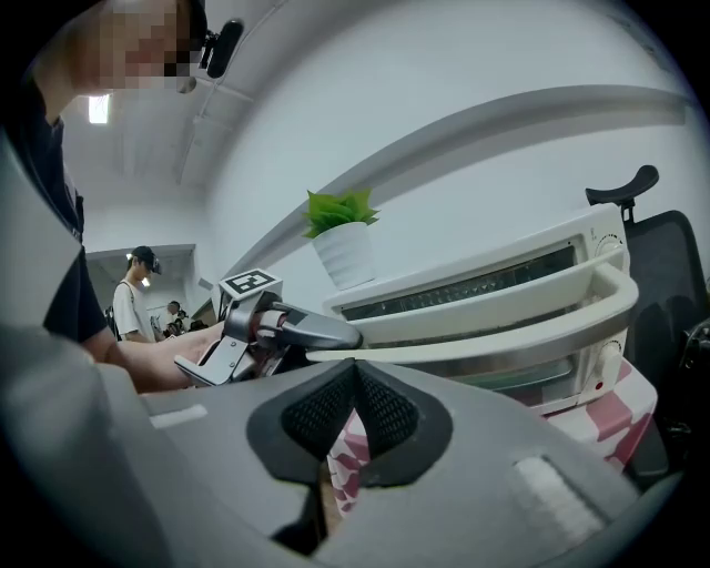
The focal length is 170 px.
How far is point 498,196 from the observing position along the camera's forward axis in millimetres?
506

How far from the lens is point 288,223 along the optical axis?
41.61 inches

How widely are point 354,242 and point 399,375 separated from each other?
20.9 cm

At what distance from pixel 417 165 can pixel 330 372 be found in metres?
0.87

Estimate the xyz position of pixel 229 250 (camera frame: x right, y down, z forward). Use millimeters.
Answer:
(-1323, -325, 1520)

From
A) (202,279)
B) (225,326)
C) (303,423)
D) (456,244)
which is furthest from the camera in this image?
(202,279)

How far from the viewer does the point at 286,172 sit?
35.37 inches

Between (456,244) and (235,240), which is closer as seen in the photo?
(456,244)

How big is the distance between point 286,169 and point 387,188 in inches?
25.64

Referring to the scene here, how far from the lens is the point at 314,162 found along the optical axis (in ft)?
2.54

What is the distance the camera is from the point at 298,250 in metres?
1.15

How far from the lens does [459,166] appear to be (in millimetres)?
564

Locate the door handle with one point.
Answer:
(479, 352)

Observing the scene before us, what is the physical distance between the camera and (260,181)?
106.8cm

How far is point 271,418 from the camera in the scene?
4.6cm

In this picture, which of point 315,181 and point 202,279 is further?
point 202,279

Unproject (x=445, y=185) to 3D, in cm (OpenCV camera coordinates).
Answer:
(39.2, -41.0, 61.4)

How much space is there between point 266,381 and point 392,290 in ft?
0.54
